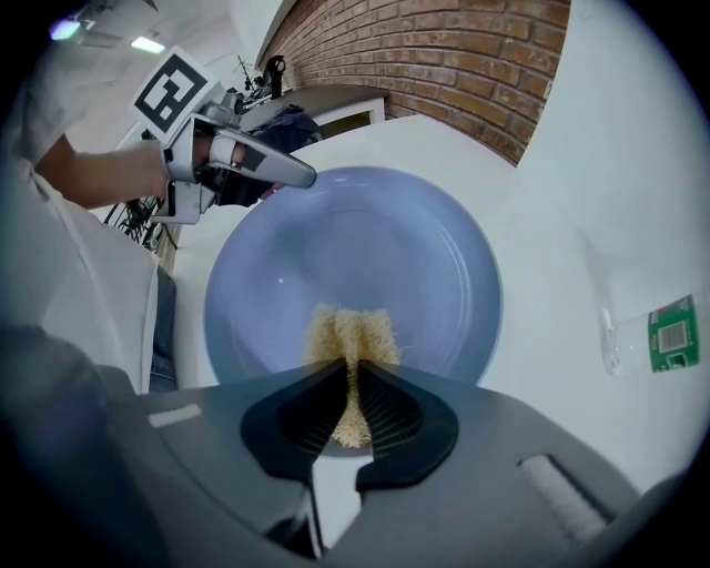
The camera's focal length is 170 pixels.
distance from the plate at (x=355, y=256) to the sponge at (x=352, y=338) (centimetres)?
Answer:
About 8.0 centimetres.
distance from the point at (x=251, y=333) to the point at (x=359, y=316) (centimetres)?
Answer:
About 10.9 centimetres.
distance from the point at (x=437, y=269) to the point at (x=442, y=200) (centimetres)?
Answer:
About 6.6 centimetres.
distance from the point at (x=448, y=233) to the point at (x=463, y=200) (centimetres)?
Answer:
About 8.0 centimetres.
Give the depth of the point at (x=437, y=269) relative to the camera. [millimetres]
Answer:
About 137 millimetres.
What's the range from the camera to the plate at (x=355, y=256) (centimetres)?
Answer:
About 16.3 centimetres.
